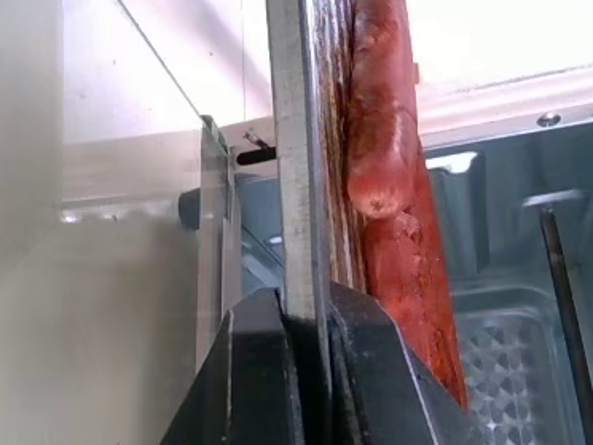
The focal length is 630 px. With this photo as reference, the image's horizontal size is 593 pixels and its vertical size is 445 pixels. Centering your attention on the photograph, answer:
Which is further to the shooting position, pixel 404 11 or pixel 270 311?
pixel 404 11

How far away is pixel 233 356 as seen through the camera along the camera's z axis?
70mm

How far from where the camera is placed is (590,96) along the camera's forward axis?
0.246m

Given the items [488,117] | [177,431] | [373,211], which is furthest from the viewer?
[488,117]

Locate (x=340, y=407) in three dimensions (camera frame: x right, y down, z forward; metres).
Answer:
(0.005, 0.020, 0.067)

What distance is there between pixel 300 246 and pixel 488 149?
0.210 metres

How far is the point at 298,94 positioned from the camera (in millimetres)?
75

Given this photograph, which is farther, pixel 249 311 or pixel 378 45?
pixel 378 45

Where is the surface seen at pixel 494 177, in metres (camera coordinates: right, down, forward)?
(0.087, -0.019, 0.283)

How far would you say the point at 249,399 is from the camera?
0.064m

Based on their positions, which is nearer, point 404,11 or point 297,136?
point 297,136

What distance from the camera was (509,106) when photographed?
258 mm

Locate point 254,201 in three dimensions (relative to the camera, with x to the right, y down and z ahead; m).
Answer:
(-0.019, -0.009, 0.276)

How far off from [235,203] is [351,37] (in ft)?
0.416

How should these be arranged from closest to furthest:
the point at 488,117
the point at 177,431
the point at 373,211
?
1. the point at 177,431
2. the point at 373,211
3. the point at 488,117

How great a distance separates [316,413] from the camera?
0.072m

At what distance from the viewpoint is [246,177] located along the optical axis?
10.66 inches

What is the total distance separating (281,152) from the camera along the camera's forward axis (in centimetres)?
7.6

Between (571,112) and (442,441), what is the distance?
0.217m

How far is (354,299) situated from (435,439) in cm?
2.1

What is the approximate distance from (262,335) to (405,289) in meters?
0.063

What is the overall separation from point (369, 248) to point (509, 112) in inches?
5.96

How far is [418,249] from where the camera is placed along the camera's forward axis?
0.442ft
